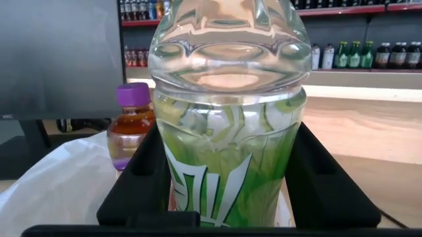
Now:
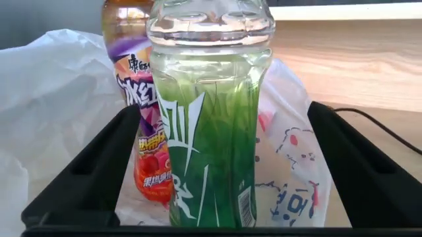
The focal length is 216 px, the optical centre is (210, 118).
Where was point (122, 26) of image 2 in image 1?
[124, 151]
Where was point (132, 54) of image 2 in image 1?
hidden
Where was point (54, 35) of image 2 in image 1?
[68, 145]
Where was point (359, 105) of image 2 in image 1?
[331, 153]
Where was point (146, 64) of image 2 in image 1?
hidden
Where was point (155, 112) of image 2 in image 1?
hidden
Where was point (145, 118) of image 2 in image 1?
hidden
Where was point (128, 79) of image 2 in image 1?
hidden
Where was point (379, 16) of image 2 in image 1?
[334, 92]
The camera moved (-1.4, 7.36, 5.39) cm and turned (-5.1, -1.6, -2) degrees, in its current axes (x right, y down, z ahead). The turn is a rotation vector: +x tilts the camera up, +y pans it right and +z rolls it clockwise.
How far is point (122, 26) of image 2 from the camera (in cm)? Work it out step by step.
Match in image 1: (124, 151)
Lens distortion: small
With the camera's turn undone = (124, 151) rotated by (5.1, 1.6, 2) degrees = (131, 128)
Shift in y = 128 - 26 = 102 px
Pixels from centre = 128 - 118 = 10 px
Depth = (focal length * move down - pixels from centre * move ahead) / shift = (216 * 7.36 - 10 * 5.39) / 102 = (1589.76 - 53.9) / 102 = 1535.86 / 102 = 15.1 cm
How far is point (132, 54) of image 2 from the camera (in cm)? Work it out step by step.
Match in image 1: hidden, so can't triangulate
Depth by eye ≈ 15.3 cm
